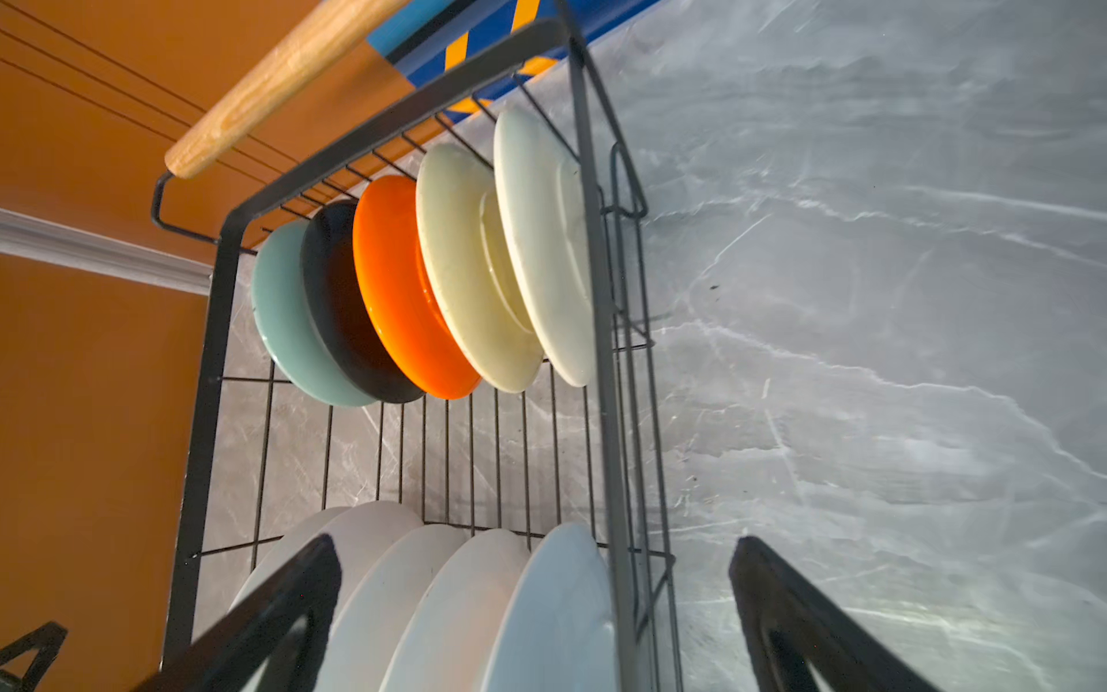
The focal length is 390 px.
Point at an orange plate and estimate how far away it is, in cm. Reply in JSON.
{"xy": [398, 296], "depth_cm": 20.7}
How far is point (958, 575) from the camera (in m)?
0.183
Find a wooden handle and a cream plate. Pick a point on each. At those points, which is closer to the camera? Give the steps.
Wooden handle: at (221, 133), depth: about 22.7 cm
Cream plate: at (539, 195), depth: about 17.6 cm
Compare the depths: 17.6 < 22.7
Closer to the camera: cream plate
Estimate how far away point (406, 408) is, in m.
0.391
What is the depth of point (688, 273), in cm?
27.1
